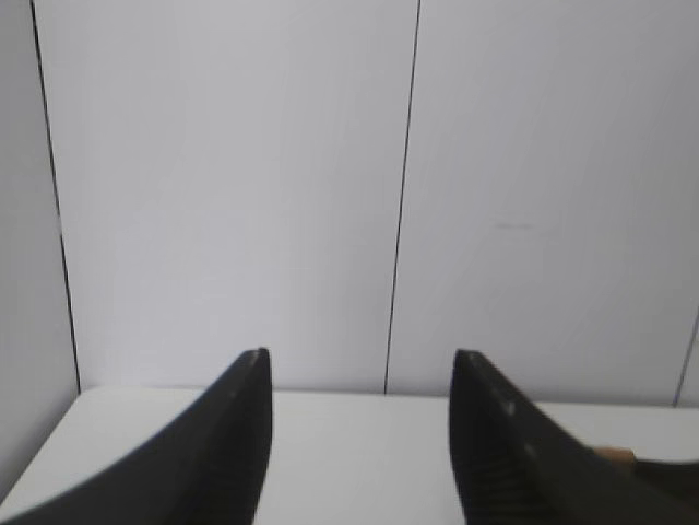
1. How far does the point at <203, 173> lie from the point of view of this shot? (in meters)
0.648 m
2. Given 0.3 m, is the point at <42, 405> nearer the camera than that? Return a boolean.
false
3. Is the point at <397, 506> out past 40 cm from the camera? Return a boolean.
true
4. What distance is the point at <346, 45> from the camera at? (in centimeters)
60.5 cm
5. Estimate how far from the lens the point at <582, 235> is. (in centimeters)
67.8 cm
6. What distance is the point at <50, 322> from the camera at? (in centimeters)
64.8 cm
